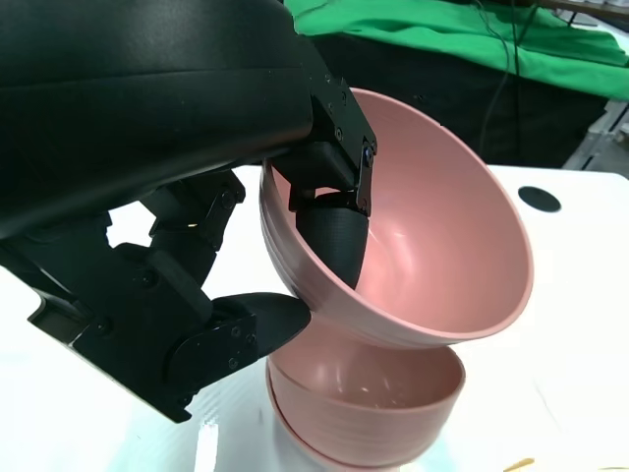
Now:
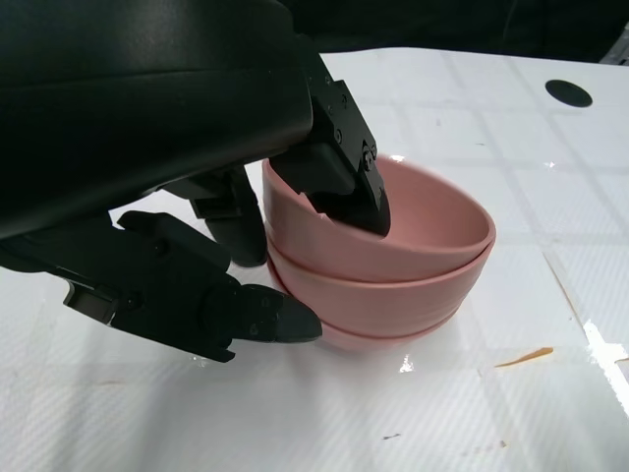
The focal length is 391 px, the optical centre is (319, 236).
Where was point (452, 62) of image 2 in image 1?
hidden
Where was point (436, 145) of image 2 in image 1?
hidden
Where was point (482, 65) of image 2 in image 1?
hidden
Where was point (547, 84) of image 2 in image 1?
[520, 190]
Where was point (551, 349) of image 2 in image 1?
[533, 459]
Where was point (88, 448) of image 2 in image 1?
out of view
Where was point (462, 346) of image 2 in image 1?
[448, 458]
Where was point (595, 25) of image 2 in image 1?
[562, 128]
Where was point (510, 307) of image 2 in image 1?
[492, 416]
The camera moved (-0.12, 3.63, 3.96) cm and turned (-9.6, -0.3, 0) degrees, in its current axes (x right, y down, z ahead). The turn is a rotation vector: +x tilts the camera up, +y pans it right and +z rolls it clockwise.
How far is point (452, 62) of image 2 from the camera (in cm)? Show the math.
Same point in image 1: hidden, so can't triangulate
Depth by eye: about 47.7 cm
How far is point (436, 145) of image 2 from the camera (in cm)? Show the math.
Same point in image 1: hidden, so can't triangulate
Depth by eye: about 37.6 cm
